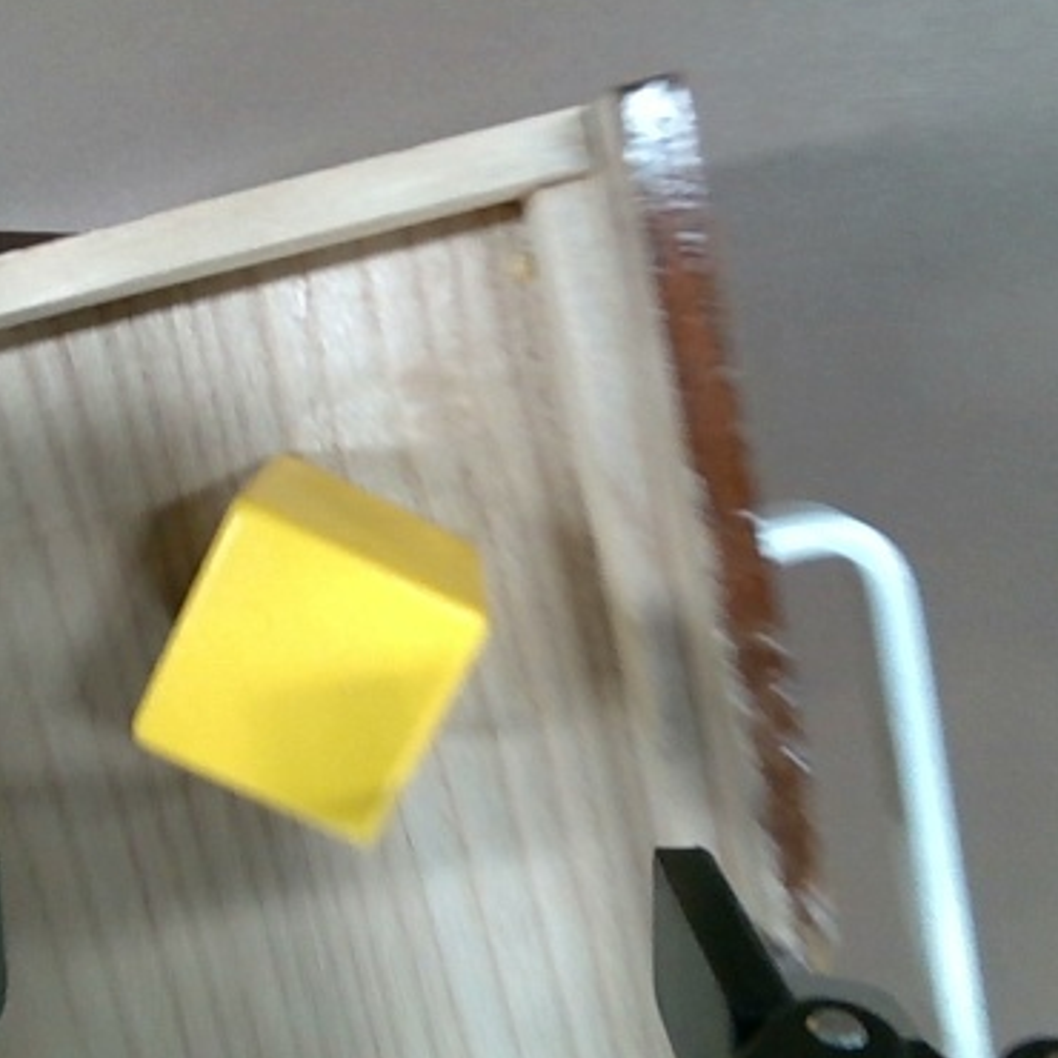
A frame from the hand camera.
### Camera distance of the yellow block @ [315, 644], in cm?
17.6 cm

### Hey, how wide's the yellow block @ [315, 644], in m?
0.046 m

